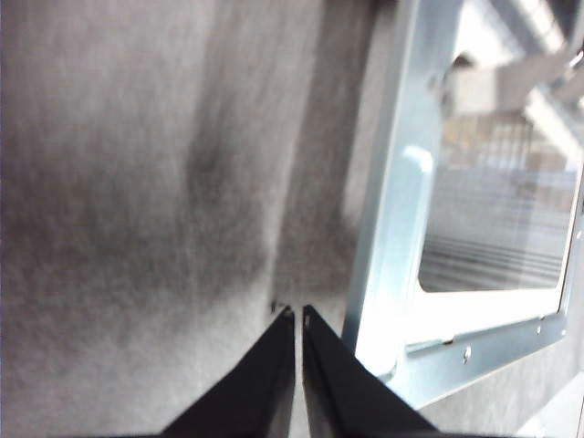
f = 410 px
Operator: I need to know which of point (567, 380) and point (329, 396) is farther from the camera. Answer in JSON.
Robot: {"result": "point (567, 380)"}
Operator: How far does the camera sit from point (231, 103)? (Unit: centimetres) Answer in JSON.
Robot: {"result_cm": 12.6}
Operator: Looking at this photo, what's the depth of point (486, 401)? (Unit: centimetres) Answer in JSON.
Robot: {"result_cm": 33.4}
Operator: Work out how far point (190, 370) is from the camera's viewpoint. (Unit: centimetres) Answer in JSON.
Robot: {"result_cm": 12.8}
Operator: How far away from the viewer does point (223, 303) sit? (Unit: centimetres) Answer in JSON.
Robot: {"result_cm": 13.4}
